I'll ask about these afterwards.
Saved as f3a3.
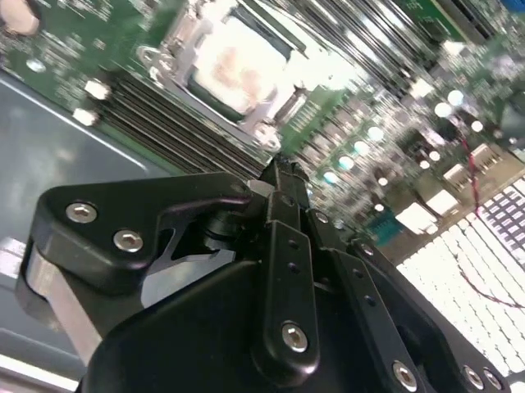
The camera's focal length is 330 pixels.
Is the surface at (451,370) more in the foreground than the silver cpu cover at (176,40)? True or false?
true

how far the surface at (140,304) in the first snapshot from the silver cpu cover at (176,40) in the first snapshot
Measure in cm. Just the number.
15.8

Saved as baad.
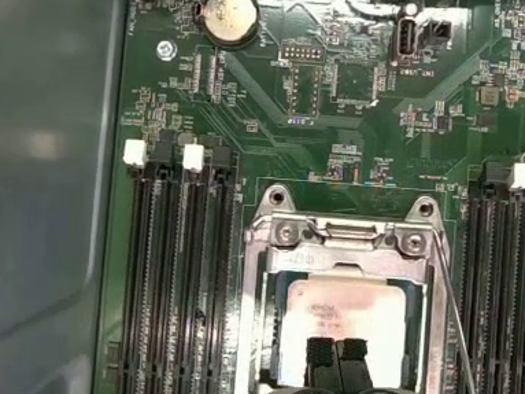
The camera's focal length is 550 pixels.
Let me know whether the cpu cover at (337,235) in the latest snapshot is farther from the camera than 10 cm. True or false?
true

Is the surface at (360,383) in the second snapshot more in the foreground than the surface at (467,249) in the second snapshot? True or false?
true

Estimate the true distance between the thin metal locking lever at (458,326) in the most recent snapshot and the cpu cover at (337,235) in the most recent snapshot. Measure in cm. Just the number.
5.6

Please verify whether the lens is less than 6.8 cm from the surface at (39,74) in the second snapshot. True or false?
false

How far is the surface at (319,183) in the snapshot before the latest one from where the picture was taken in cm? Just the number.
23.5

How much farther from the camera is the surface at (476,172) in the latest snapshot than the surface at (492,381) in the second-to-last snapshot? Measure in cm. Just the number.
12.1

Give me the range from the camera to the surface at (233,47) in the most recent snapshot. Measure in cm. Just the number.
20.3

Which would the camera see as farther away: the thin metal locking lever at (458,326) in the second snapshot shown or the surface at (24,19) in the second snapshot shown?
thin metal locking lever at (458,326) in the second snapshot shown

